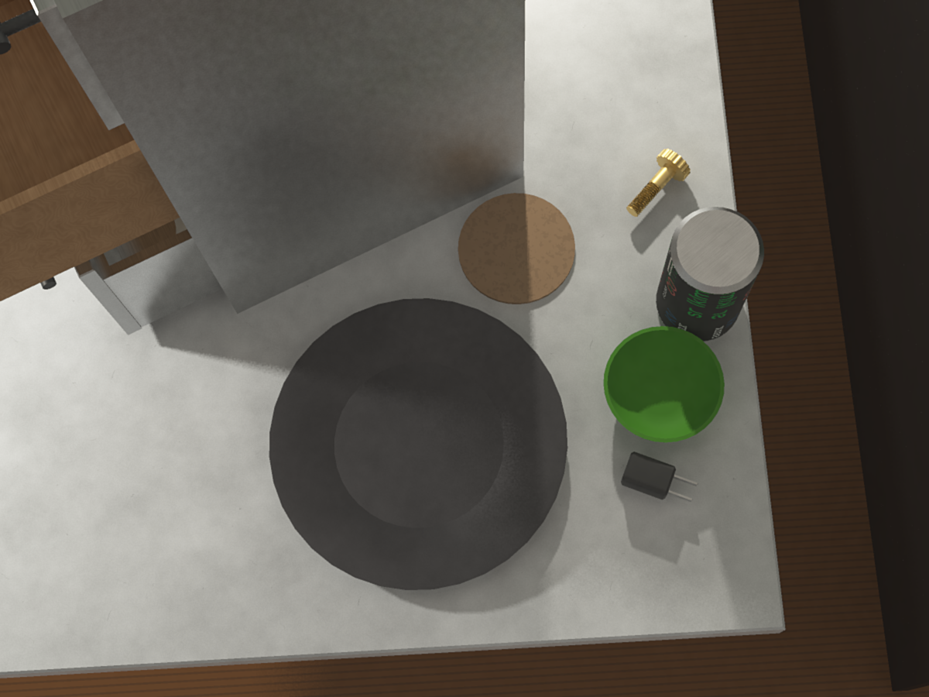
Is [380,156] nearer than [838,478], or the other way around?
[380,156]

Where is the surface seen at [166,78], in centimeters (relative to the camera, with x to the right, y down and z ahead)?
(-16.5, -14.9, 80.3)

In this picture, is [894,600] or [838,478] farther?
[838,478]

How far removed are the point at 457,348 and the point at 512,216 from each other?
0.395ft

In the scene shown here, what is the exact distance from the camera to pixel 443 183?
1116mm

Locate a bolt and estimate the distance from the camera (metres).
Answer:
(666,172), 1.155 metres

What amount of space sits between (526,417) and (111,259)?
1.092ft

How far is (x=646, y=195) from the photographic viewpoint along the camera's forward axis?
115.0 centimetres

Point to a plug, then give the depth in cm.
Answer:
(651, 476), 108.1 cm

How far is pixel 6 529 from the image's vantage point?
1.11m

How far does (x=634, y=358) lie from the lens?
44.13 inches

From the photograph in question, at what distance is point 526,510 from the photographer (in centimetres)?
108.7

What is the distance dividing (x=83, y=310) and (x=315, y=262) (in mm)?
192

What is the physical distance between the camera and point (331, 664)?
73.40 inches

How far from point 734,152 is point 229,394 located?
3.669 feet

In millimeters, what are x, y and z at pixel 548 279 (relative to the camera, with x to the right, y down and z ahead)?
(66, -54, 1149)

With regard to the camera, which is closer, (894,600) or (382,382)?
(382,382)

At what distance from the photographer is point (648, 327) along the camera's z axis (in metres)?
1.11

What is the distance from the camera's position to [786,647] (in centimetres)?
185.1
